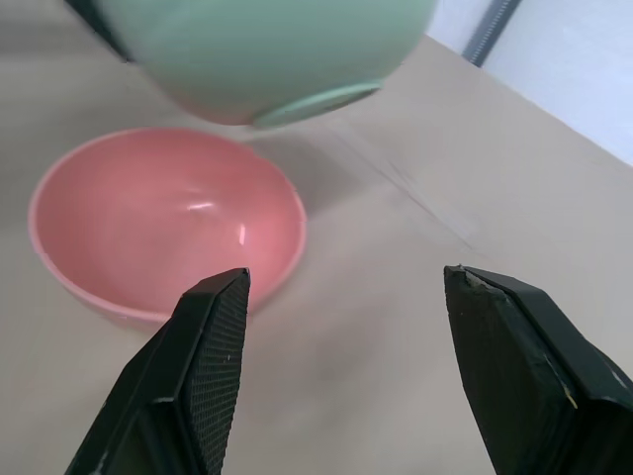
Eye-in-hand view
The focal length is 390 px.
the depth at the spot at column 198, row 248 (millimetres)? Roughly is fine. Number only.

252

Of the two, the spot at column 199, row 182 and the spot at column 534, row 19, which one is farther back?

spot at column 534, row 19

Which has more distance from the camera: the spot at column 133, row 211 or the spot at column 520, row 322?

spot at column 133, row 211

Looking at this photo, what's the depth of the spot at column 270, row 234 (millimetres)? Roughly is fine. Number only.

255

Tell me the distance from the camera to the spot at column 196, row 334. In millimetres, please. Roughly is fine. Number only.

67

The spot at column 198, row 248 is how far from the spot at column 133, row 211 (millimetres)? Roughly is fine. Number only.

48

